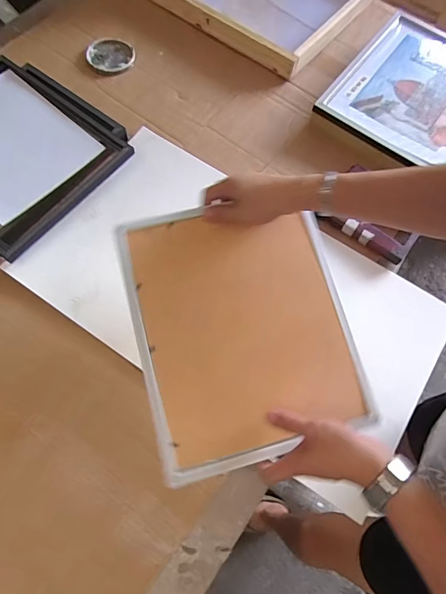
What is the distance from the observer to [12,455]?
50.9 cm

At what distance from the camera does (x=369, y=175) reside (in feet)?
1.388

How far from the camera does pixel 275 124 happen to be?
2.396ft

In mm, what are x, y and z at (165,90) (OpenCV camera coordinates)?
(-112, -403, 744)

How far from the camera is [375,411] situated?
18.54 inches

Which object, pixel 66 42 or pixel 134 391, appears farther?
pixel 66 42

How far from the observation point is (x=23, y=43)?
30.08 inches

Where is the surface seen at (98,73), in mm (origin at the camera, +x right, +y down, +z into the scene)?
(-242, -433, 740)

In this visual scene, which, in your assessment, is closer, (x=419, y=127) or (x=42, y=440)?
(x=42, y=440)

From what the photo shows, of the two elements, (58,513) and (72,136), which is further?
(72,136)

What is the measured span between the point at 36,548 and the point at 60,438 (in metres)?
0.129

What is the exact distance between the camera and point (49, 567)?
18.41 inches

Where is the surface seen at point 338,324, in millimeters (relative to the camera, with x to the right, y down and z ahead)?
(151, 35, 498)

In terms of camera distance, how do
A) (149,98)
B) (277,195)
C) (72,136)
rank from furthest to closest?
(149,98)
(72,136)
(277,195)

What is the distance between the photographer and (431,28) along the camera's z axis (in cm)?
81.0

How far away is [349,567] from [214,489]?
1.125 ft

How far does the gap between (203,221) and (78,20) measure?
2.079 feet

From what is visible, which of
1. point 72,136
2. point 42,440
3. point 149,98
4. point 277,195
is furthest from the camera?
point 149,98

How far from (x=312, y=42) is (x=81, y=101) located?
459 mm

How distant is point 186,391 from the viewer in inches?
18.74

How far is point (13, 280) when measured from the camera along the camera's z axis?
575 mm

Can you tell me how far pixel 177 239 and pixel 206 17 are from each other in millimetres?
557

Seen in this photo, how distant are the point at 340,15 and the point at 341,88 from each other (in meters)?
0.224
